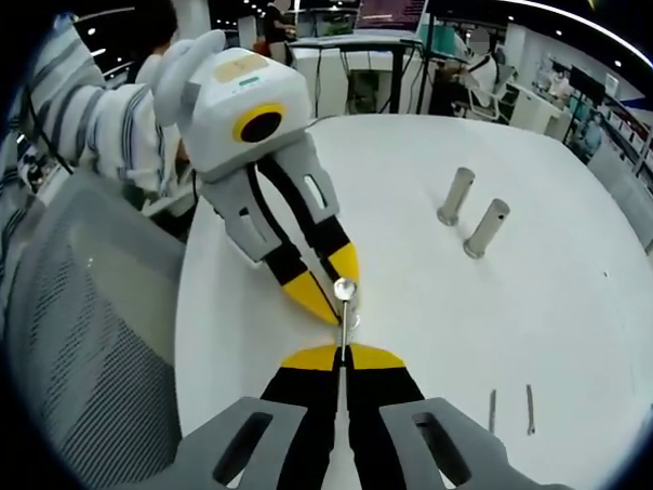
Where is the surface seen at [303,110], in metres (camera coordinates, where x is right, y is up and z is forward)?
(-0.012, 0.064, 0.096)

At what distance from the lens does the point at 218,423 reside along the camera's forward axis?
0.046 meters

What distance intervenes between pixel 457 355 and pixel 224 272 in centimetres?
22.0

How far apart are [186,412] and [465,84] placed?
241.8cm

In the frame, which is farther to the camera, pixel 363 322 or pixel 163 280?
pixel 163 280

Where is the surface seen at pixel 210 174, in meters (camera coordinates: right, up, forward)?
(-0.060, 0.036, 0.104)

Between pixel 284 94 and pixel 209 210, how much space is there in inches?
8.75

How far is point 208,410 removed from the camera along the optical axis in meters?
0.127

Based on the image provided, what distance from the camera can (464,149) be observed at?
1.097 feet

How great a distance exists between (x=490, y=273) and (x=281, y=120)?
0.739ft

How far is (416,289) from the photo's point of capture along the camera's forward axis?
185 mm

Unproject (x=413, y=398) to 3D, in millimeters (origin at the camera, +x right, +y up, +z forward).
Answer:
(29, -53, 62)

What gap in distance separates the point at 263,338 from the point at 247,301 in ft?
0.121

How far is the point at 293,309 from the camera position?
0.593ft

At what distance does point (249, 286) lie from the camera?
19.6 centimetres

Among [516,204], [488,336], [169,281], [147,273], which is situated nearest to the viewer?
[488,336]

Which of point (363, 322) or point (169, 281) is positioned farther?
point (169, 281)

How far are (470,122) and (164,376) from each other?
721 mm

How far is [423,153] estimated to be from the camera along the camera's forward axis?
1.054 ft

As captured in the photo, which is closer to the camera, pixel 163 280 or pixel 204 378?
pixel 204 378

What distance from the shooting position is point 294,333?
16.8cm

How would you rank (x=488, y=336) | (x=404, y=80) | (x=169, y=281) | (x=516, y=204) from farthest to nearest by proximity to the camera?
(x=404, y=80), (x=516, y=204), (x=169, y=281), (x=488, y=336)

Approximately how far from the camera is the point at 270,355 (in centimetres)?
15.8
